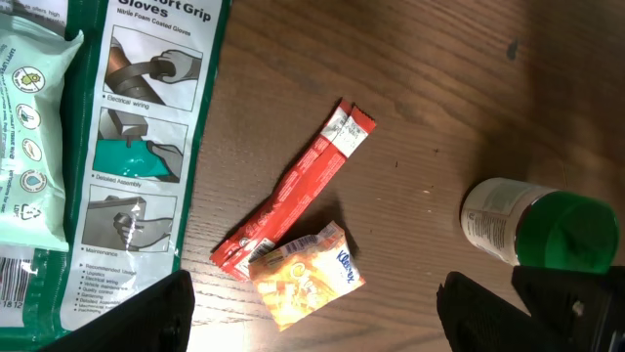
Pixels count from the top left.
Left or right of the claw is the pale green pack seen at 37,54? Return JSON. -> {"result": "left"}
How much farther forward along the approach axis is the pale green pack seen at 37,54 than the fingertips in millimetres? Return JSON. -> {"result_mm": 97}
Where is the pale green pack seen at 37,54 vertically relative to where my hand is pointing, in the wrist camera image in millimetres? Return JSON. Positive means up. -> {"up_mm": 58}
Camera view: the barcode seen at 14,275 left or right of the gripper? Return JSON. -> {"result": "left"}
